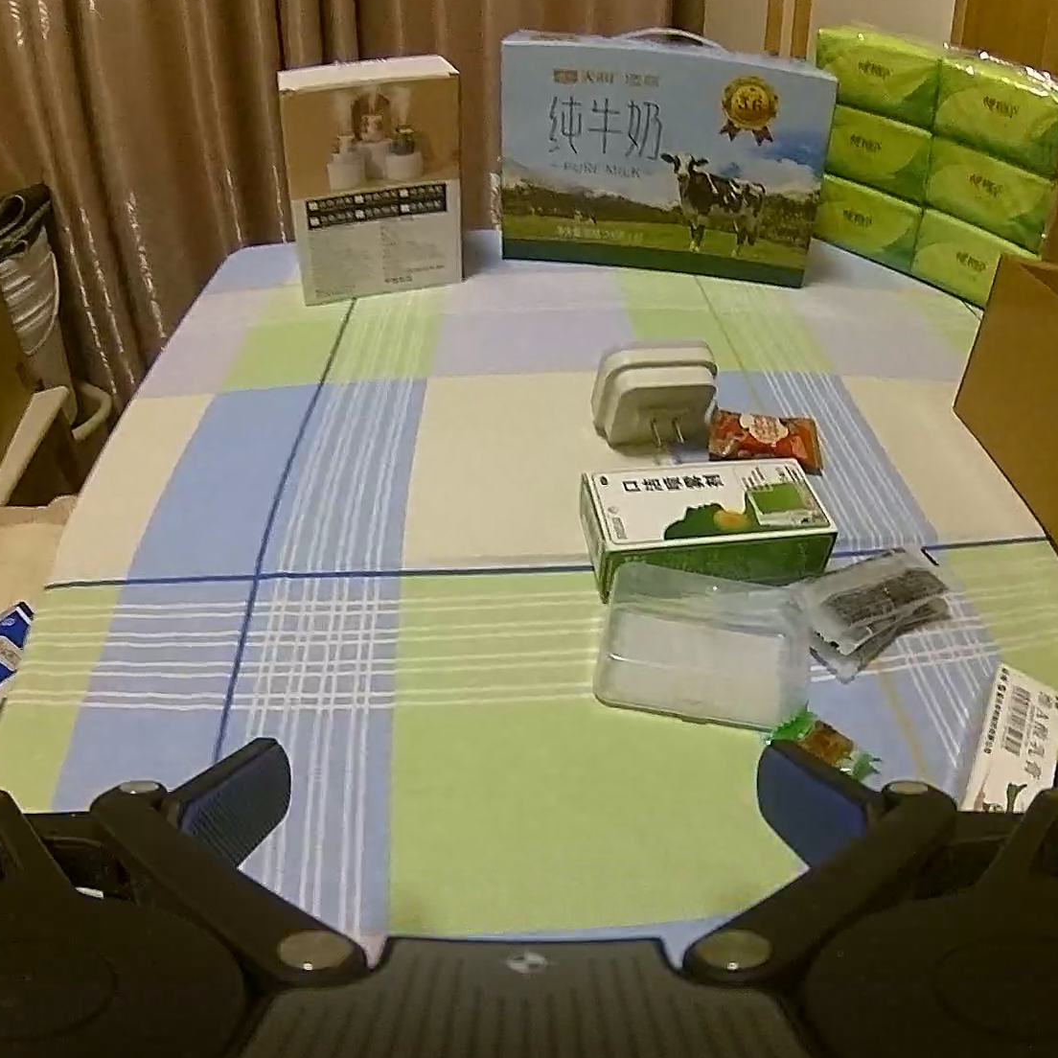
Which side edge, right or left, could the green-and-white medicine box at 723,518 reach only after the longer sideways trip?
A: left B: right
Answer:
A
Suppose the image is cut in two down the middle and only the right piece is saved. Is the red snack packet at 738,436 in the saved piece?
A: yes B: no
Answer:
A
